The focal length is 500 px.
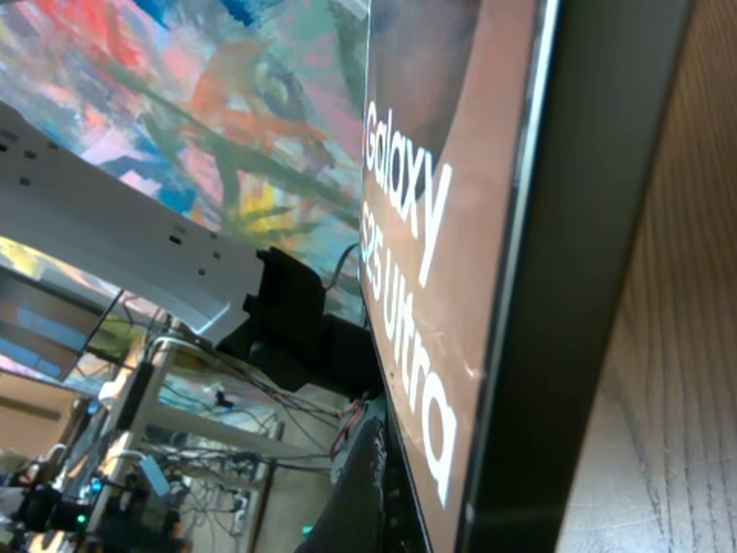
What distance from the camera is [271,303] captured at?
371 mm

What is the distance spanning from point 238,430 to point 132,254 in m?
1.49

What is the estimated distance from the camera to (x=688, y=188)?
0.938 feet

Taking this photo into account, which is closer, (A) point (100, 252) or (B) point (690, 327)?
(B) point (690, 327)

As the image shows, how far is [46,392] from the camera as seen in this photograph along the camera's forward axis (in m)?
3.01

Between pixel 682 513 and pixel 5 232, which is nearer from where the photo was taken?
pixel 682 513

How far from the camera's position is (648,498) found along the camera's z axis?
23.6cm

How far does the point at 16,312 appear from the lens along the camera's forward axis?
168.9cm

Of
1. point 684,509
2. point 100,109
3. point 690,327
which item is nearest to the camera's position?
point 684,509

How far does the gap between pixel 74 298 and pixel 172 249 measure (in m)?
1.50

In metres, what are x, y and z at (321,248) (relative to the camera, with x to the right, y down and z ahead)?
(-0.119, -0.074, 1.307)

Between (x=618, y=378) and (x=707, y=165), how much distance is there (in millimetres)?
138

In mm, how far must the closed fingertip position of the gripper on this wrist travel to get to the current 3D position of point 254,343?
287

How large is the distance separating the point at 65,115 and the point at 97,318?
74.5 cm

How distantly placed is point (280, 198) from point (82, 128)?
457 mm

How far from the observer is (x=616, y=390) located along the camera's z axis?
0.895 ft

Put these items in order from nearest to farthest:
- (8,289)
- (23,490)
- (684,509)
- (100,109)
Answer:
(684,509)
(100,109)
(23,490)
(8,289)

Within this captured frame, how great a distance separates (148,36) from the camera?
89.6 cm

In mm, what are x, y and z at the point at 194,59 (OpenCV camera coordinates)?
(-315, -394, 915)

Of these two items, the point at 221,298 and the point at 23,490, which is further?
the point at 23,490

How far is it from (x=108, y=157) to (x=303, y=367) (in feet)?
3.44

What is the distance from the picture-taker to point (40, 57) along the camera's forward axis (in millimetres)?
993

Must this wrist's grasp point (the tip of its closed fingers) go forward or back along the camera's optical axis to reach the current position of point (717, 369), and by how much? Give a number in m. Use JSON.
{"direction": "forward", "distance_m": 0.138}

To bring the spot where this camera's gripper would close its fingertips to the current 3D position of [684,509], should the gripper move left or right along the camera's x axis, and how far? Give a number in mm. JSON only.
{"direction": "right", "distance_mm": 141}

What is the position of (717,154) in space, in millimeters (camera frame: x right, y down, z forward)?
(205, -72, 278)

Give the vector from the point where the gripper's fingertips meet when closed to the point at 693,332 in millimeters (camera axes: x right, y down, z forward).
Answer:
(165, -5, 155)

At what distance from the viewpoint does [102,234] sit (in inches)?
12.16
